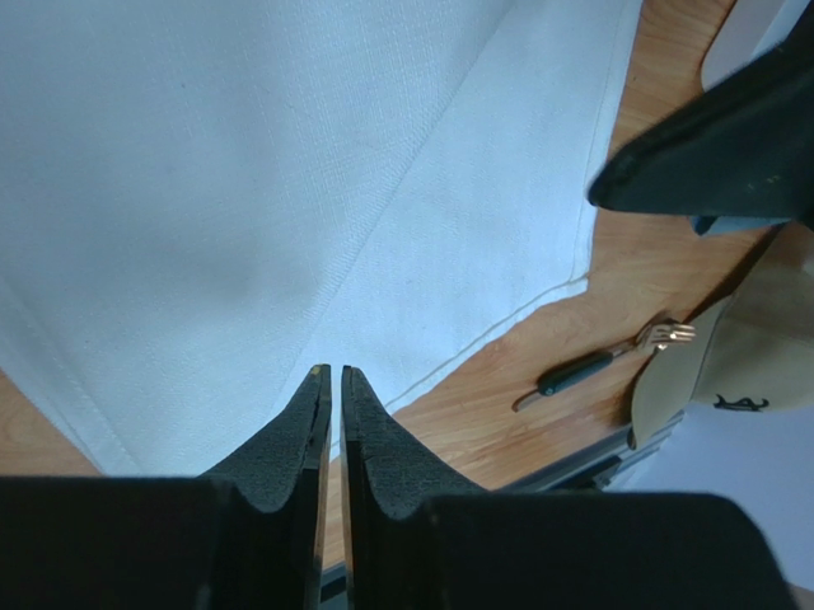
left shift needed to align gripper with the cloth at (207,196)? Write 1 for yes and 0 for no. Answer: 1
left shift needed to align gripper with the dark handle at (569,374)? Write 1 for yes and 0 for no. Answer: 0
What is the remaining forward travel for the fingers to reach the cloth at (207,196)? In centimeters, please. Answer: Still 3.5 centimeters.
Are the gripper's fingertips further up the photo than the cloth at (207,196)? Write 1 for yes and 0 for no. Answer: 0.
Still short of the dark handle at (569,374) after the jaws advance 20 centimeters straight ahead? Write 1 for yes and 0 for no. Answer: 0
